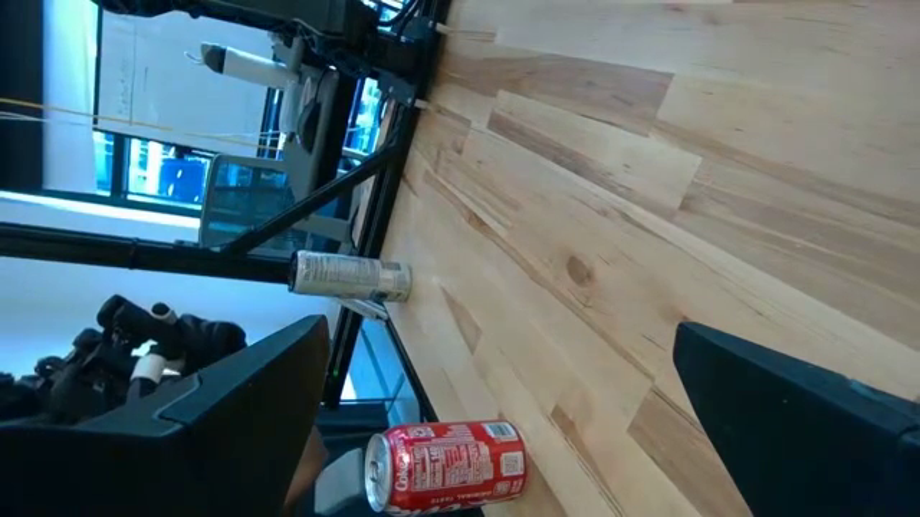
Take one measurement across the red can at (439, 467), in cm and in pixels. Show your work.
True size: about 13.0 cm
Opposite edges: (365, 473), (526, 461)
Apparent size = sqrt((526 - 365)^2 + (473 - 461)^2) = 161 px
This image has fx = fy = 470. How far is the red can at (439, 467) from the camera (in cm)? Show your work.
Depth = focal length * true size / apparent size = 470 * 13.0 / 161 = 38.0 cm
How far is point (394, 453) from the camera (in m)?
0.340
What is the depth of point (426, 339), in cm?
59.7
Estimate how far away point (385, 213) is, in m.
0.782
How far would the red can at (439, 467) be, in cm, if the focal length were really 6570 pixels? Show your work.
Depth = focal length * true size / apparent size = 6570 * 13.0 / 161 = 530.5 cm
